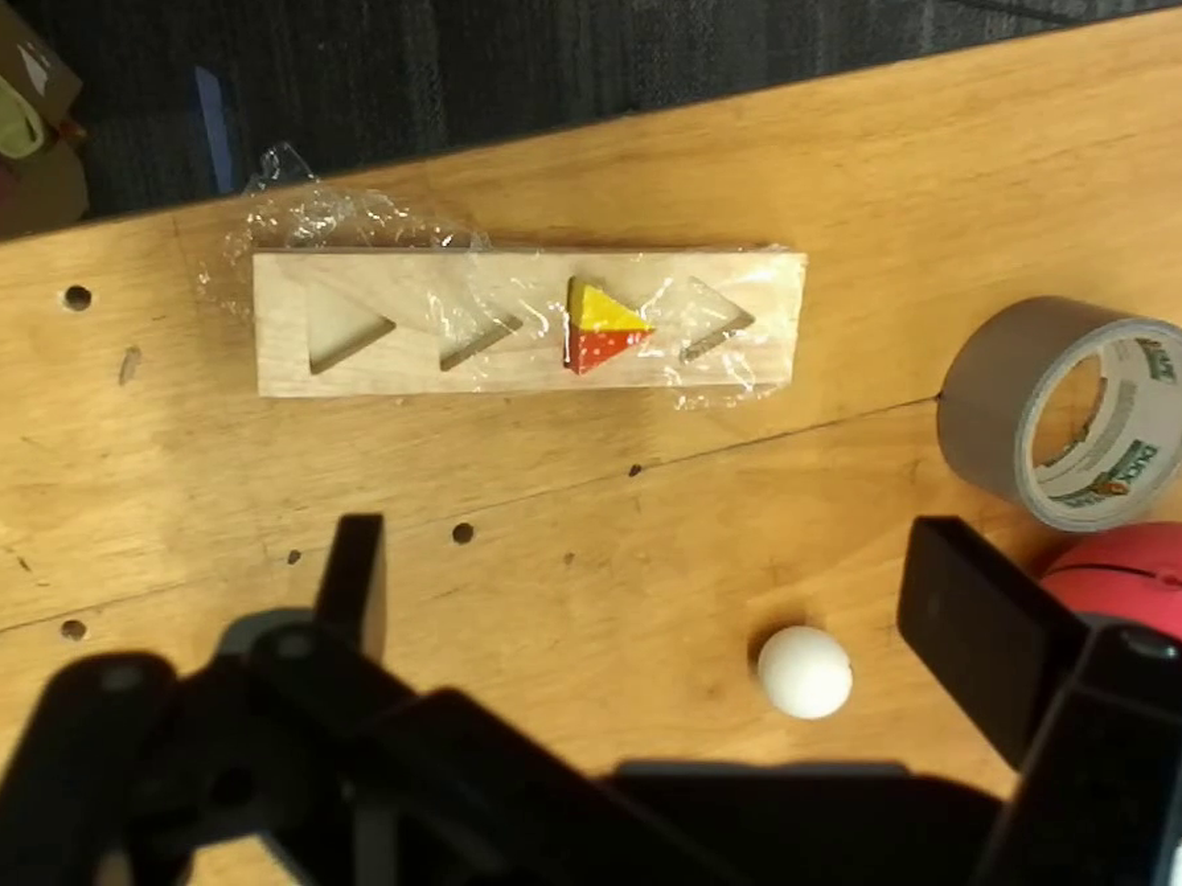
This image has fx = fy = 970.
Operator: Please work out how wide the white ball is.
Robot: 1.5 inches or so.
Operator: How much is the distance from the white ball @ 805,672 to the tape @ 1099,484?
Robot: Approximately 6.2 inches.
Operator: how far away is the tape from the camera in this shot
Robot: Looks like 17.0 inches.
